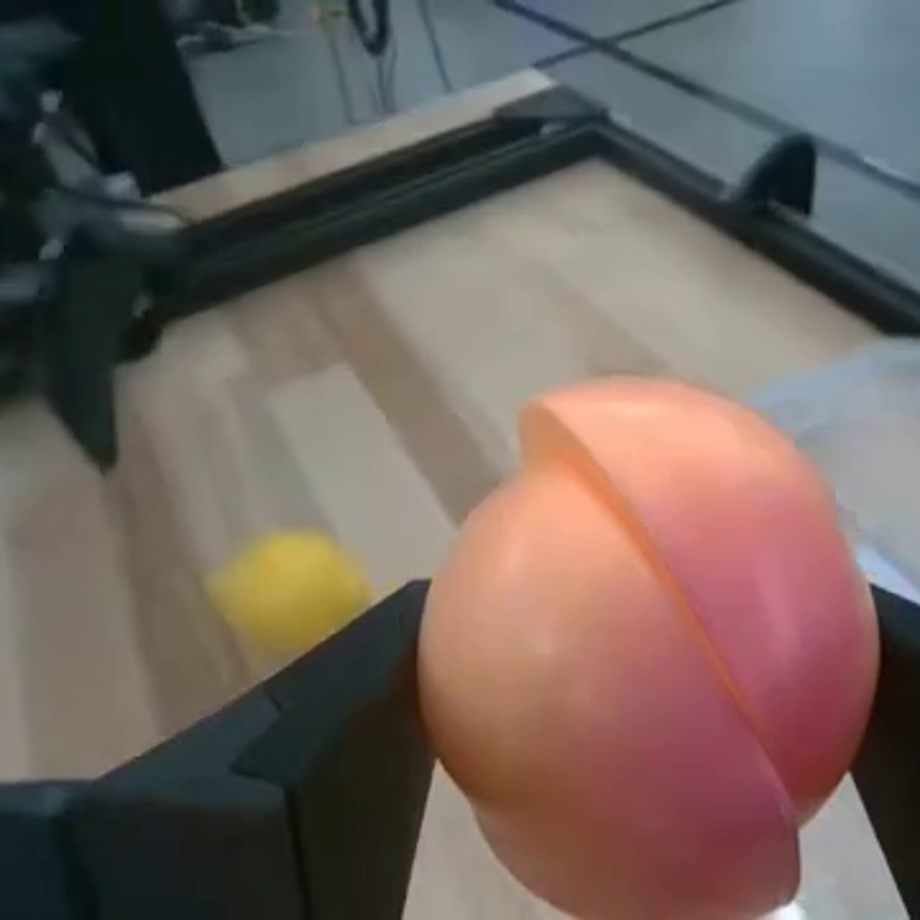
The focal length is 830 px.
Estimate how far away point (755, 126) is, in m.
2.509
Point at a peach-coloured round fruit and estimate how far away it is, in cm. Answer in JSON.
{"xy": [647, 640], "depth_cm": 7.3}
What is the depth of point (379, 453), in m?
0.386
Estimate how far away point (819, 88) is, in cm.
272.5
